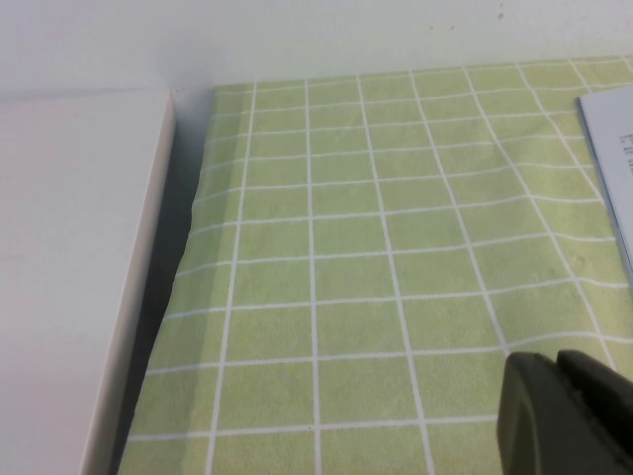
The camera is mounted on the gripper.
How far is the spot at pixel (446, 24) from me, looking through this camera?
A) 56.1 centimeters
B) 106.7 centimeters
A) 56.1 centimeters
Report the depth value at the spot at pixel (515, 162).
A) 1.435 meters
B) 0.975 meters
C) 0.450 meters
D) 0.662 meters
C) 0.450 meters
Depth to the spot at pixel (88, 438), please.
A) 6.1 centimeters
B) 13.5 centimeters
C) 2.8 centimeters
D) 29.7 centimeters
D) 29.7 centimeters
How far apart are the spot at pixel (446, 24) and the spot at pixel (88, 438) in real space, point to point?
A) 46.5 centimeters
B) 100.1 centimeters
A) 46.5 centimeters
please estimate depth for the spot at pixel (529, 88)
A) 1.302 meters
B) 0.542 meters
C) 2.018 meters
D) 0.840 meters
B) 0.542 meters
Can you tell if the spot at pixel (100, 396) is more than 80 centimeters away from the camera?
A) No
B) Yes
A) No
